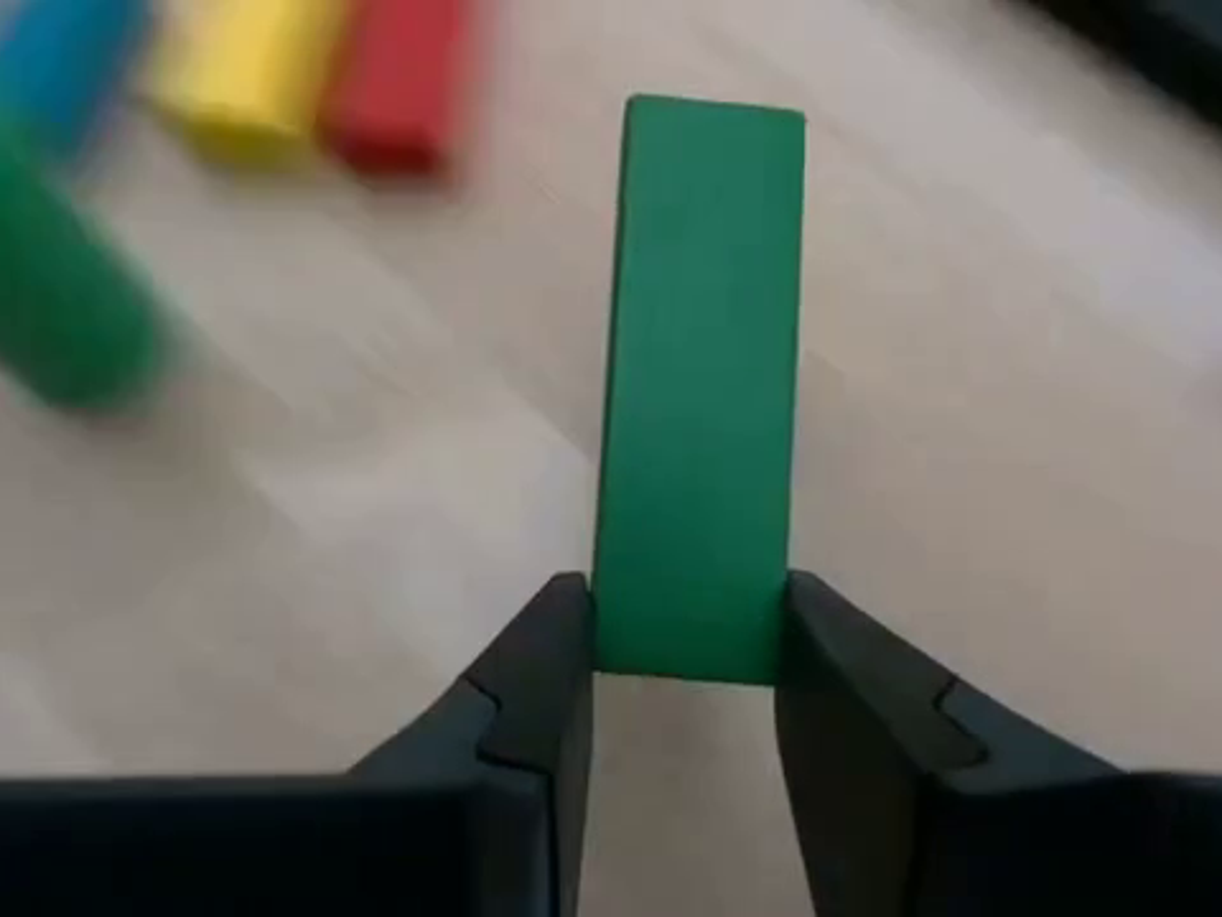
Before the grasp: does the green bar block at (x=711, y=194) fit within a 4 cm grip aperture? Yes.
